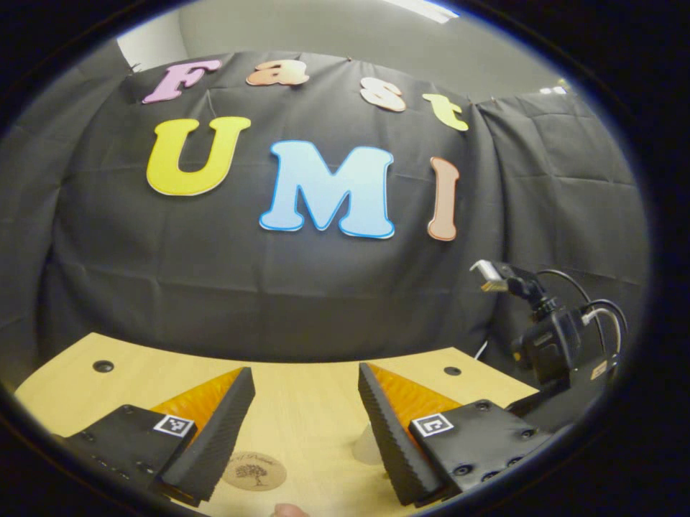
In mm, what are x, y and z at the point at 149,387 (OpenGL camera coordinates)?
(-402, -317, -278)

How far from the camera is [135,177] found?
1.647 feet

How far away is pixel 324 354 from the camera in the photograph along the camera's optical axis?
0.73 meters

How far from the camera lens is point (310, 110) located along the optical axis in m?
0.70

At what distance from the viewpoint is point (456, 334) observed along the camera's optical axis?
919 millimetres

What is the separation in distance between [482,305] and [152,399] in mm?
1274

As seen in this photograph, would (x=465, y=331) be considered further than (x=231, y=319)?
Yes

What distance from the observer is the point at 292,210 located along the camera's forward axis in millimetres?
694

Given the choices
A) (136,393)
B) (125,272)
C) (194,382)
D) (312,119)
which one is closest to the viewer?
(136,393)

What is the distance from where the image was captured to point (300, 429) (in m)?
0.31

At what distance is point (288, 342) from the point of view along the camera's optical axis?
687 millimetres

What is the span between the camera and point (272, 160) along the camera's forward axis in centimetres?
66.8

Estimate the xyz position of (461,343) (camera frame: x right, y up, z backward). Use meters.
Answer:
(0.578, -0.447, -0.935)

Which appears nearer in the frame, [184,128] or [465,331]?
[184,128]

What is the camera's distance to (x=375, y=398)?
9.5cm

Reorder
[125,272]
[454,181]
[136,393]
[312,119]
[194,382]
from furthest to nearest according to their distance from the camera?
[454,181]
[312,119]
[125,272]
[194,382]
[136,393]

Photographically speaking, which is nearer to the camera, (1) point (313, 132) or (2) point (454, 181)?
(1) point (313, 132)

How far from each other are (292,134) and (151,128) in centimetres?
57.9

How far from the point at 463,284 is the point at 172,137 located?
1341 mm

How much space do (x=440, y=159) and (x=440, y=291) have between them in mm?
637

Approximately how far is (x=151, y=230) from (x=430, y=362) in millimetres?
1047

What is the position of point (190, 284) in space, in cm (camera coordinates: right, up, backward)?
(-46.8, -8.9, -58.5)

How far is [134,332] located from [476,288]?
1414 millimetres
